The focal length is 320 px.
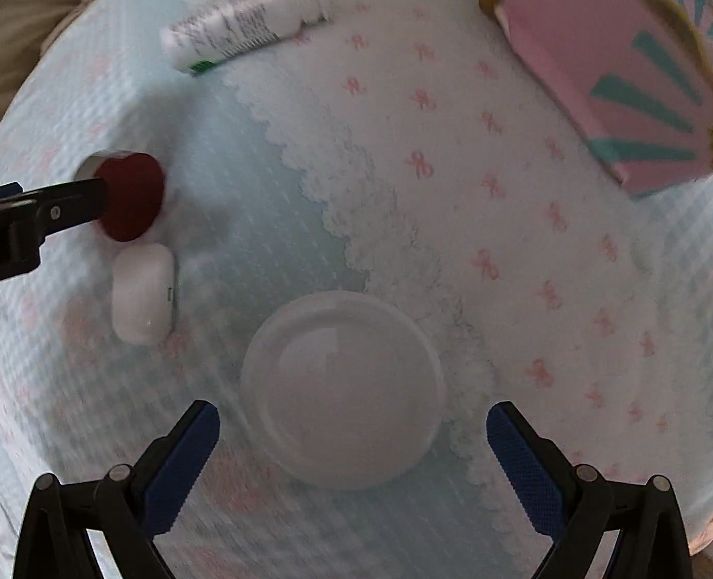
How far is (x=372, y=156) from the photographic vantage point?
14.0 centimetres

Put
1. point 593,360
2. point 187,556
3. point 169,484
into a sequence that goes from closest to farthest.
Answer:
point 169,484
point 593,360
point 187,556

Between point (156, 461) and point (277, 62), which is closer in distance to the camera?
point (156, 461)

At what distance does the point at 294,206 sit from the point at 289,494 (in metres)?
0.146

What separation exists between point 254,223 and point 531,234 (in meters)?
0.132

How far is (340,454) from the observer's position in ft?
0.439

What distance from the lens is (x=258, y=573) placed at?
0.446 ft

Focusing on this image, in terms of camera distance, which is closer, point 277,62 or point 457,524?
point 457,524

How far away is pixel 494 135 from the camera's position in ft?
0.437

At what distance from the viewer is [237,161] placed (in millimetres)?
148

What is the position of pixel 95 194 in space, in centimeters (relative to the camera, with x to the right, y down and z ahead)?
(-11.2, -4.4, 9.7)

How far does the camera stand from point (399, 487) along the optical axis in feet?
0.426

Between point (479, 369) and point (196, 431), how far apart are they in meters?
0.116

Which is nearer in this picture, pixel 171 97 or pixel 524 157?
pixel 524 157

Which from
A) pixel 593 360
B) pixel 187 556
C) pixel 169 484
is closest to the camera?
pixel 169 484

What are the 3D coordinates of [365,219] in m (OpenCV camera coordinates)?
(0.004, -0.032, 0.140)

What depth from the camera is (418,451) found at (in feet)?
0.421

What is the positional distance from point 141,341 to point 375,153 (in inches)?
6.30

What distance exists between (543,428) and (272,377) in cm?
13.5

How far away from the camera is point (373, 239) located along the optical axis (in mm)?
139

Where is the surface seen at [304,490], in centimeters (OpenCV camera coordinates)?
(-2.6, 10.3, 13.6)

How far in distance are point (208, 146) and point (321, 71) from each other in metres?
0.076

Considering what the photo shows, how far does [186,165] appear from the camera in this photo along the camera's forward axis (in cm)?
15.2
